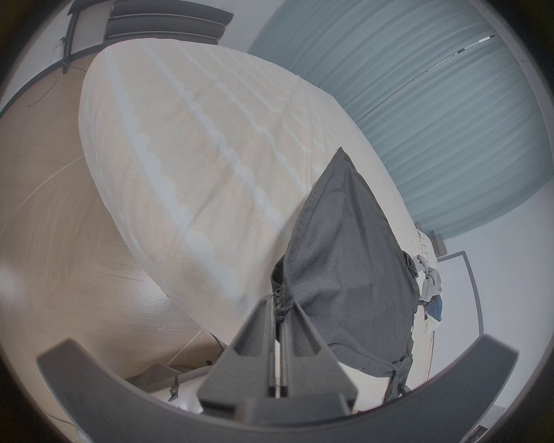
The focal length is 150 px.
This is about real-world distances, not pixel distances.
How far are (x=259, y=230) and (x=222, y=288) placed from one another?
60 mm

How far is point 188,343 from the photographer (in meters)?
0.347

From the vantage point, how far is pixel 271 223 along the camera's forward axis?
0.494 feet

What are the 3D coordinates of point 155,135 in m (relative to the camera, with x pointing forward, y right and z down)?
(0.105, -0.113, -0.081)

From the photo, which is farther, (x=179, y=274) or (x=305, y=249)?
(x=305, y=249)

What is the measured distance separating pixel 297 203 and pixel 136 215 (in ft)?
0.549

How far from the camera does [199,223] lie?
111 mm

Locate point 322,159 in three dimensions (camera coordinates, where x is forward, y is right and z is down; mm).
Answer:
(272, 91, -122)

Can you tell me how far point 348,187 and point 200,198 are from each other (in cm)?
26.7

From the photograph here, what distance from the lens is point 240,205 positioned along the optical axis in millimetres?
136

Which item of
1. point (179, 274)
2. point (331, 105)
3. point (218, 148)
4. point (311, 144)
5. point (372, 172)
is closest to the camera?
point (179, 274)

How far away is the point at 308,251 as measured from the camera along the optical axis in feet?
0.507

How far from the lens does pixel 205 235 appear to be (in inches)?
4.37

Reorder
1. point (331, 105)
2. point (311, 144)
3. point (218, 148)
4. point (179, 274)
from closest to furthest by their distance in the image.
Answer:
1. point (179, 274)
2. point (218, 148)
3. point (311, 144)
4. point (331, 105)

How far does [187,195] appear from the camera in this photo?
0.366 ft

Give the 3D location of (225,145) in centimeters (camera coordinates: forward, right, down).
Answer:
(14.8, -5.5, -8.3)

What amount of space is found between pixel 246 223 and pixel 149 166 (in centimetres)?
10.0

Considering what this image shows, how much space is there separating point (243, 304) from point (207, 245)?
0.183 feet

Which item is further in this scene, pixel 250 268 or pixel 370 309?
pixel 370 309

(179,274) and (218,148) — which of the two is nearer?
(179,274)

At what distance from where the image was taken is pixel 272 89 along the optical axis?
0.290 meters

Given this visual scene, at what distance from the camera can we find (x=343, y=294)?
0.533 ft

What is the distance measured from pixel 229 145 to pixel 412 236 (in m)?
1.132
